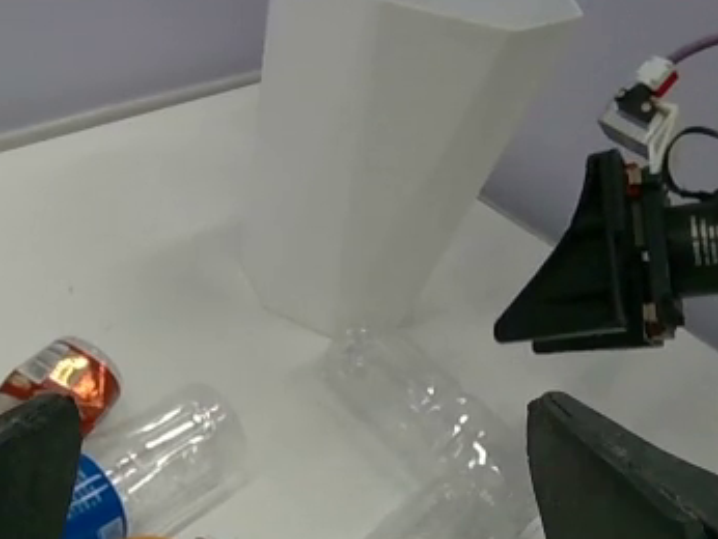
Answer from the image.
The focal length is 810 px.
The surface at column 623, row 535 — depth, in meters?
0.100 m
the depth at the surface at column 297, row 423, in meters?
0.580 m
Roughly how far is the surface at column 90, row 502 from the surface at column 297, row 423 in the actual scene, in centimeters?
18.7 cm
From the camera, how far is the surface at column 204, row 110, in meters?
0.906 m
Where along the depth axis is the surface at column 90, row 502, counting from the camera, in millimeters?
422 mm
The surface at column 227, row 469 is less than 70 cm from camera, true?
Yes
